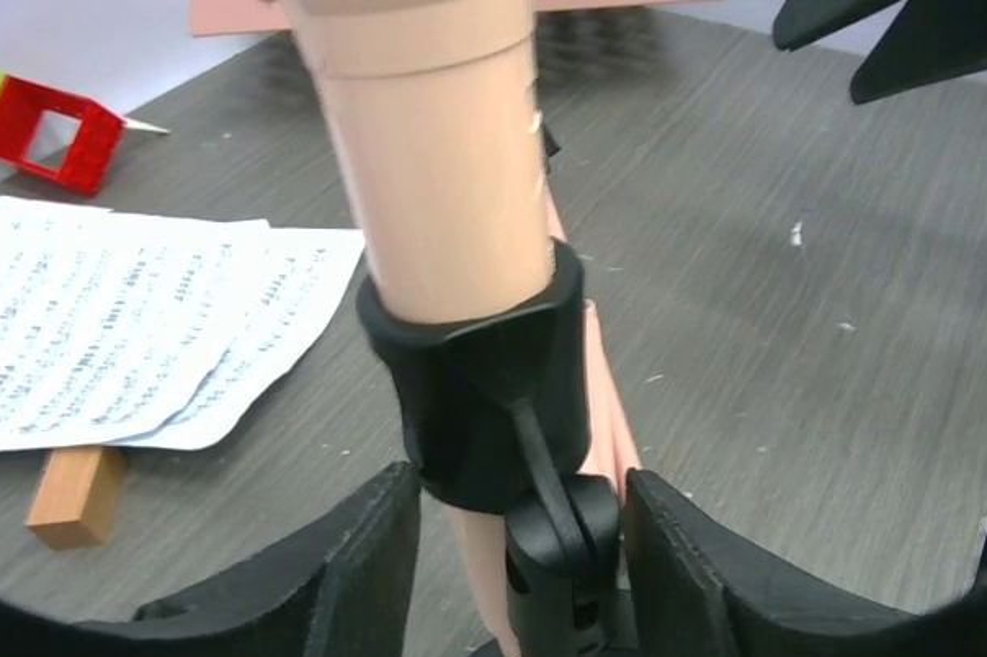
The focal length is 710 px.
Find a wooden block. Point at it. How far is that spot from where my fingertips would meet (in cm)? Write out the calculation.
Where the fingertips would meet: pixel (520, 481), depth ~ 14.9 cm
Wooden block: pixel (82, 474), depth ~ 33.4 cm
Ahead = object depth - fingertip depth = 33.4 - 14.9 = 18.5 cm
Right of the fingertips ~ -21.2 cm
Down from the fingertips ~ 1.9 cm
Distance = sqrt(ahead**2 + right**2 + down**2) = sqrt(18.5**2 + (-21.2)**2 + 1.9**2) = 28.2 cm
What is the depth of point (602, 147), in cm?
54.8
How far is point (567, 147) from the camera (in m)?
0.549
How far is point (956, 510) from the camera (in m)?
0.337
